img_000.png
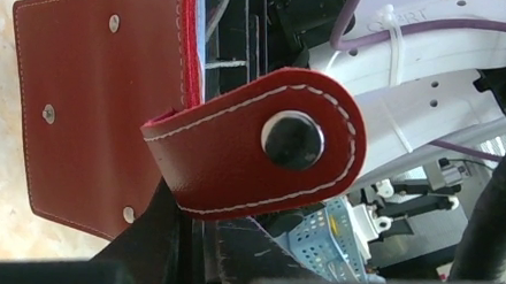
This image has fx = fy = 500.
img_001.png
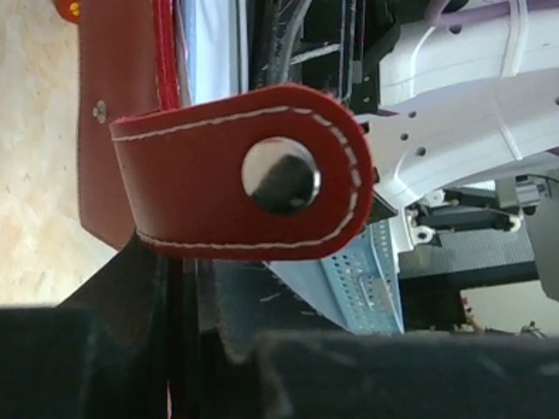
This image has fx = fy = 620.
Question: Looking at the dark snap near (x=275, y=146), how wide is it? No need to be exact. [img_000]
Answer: 1 centimetre.

